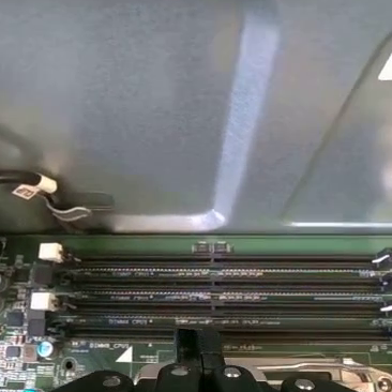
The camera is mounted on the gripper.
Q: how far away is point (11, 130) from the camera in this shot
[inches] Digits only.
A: 4.7
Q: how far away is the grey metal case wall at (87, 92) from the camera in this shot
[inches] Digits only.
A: 4.2
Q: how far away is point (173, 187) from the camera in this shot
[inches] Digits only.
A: 6.3
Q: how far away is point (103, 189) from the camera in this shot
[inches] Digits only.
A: 6.2
